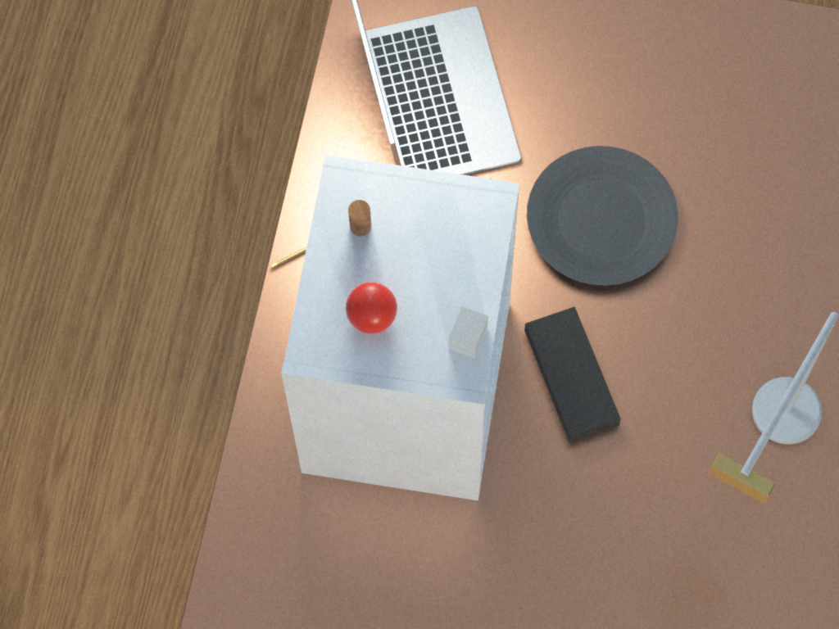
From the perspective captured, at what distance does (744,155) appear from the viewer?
3.737m

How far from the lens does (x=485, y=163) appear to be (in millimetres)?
3723

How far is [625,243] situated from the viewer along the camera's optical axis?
12.070 feet

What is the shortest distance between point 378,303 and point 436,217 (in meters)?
0.185

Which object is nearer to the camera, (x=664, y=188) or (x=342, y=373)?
(x=342, y=373)

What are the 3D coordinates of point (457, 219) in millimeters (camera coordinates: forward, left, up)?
(3175, -54, 135)

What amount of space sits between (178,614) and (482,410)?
135.0 centimetres

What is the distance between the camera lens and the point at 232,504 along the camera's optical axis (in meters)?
3.533

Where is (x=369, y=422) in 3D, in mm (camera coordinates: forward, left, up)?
(3240, 73, -156)

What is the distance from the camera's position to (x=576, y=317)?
3601 mm

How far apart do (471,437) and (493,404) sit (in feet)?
1.191

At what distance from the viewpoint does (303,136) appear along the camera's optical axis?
3757mm

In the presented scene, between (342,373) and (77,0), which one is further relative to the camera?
(77,0)

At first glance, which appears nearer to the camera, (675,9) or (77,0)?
(675,9)

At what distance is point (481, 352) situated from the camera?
10.184 ft

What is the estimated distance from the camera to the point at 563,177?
371.3cm

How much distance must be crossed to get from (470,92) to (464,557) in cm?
80.0
